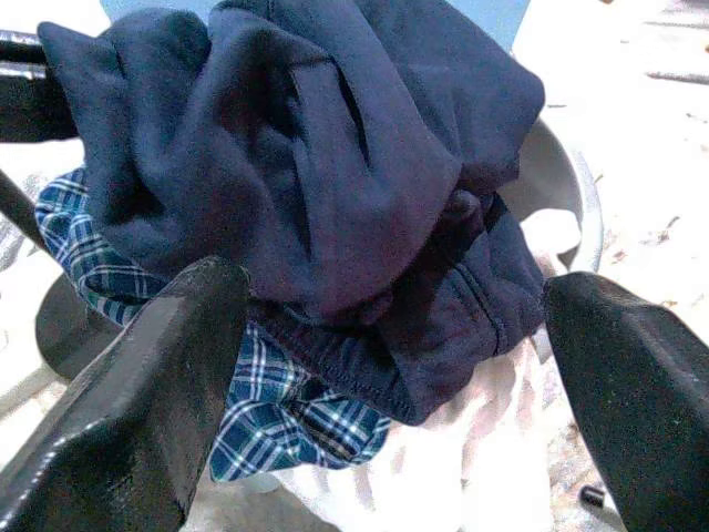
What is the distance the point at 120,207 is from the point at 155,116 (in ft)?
0.101

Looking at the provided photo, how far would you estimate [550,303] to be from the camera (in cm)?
9.9

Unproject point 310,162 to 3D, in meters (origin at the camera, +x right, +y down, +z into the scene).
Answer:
(-0.015, -0.034, 0.146)

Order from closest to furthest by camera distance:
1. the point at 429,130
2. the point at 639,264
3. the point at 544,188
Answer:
the point at 429,130, the point at 544,188, the point at 639,264

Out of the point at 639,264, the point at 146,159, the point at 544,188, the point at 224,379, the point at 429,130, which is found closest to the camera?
the point at 224,379

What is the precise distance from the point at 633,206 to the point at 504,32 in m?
0.784

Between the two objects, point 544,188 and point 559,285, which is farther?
point 544,188

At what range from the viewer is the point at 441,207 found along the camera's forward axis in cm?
17.2

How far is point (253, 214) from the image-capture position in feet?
0.478

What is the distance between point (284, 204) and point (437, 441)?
127 millimetres

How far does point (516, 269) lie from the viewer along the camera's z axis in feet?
0.681

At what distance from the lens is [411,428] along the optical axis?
0.200 metres

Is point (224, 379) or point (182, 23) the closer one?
point (224, 379)

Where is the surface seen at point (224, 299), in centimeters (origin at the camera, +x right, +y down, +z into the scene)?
(-2.5, 0.7, 8.5)

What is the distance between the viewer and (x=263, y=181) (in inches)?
5.89

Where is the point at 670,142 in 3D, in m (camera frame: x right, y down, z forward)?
(0.798, -0.312, 1.119)

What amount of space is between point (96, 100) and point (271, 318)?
9.6 cm

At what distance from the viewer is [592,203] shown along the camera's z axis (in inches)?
10.76

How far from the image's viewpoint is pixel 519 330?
197 millimetres

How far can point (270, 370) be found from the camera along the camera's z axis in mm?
194

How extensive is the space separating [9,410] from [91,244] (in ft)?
2.533

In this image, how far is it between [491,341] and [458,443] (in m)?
0.052

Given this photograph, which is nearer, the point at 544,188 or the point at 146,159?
the point at 146,159
